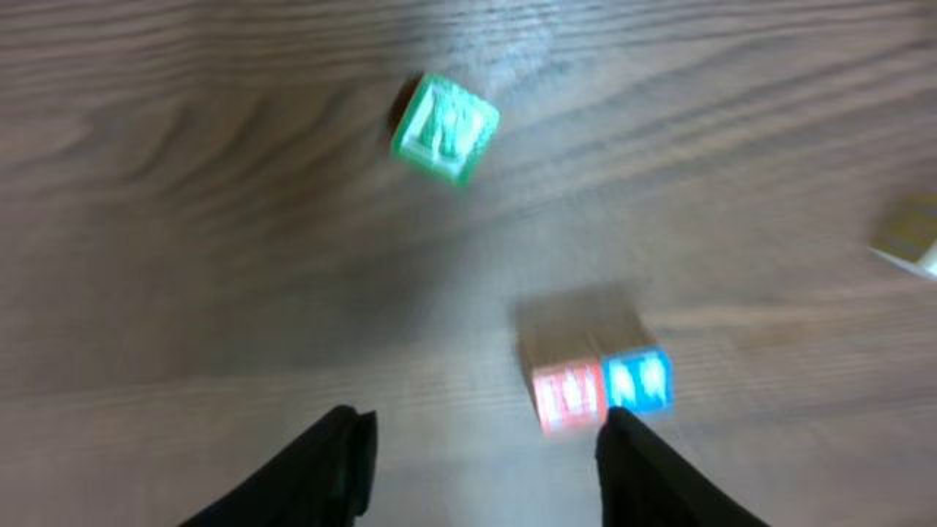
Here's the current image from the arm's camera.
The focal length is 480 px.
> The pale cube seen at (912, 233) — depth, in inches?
8.4 in
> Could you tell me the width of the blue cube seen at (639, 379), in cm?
2.9 cm
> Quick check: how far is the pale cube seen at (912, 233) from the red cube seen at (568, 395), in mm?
174 mm
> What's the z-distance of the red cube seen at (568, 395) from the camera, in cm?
20.4 cm
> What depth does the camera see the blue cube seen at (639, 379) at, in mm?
205 mm
